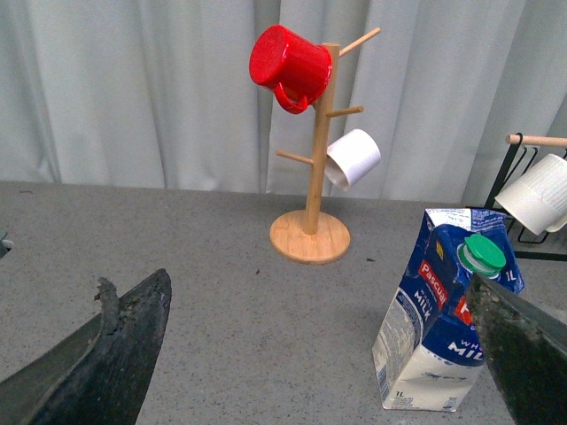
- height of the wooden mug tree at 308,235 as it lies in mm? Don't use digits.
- Two hundred twenty-one millimetres
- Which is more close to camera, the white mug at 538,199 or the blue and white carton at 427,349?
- The blue and white carton
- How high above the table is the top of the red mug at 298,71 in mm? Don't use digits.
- Three hundred one millimetres
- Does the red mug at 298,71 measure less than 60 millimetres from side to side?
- No
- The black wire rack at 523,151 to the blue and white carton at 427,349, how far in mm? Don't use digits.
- Four hundred twenty-seven millimetres
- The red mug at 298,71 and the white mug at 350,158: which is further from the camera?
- The white mug
